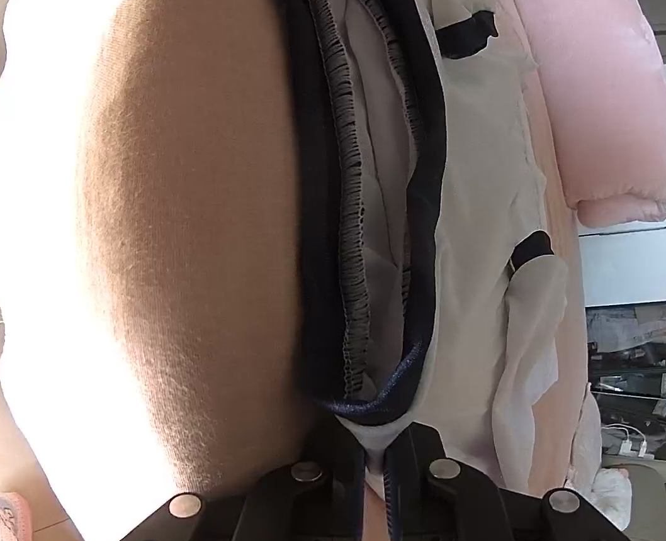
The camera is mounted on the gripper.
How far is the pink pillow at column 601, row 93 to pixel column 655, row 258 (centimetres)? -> 138.8 cm
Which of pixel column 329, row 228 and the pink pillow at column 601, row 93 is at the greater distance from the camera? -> the pink pillow at column 601, row 93
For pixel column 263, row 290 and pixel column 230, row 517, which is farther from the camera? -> pixel column 263, row 290
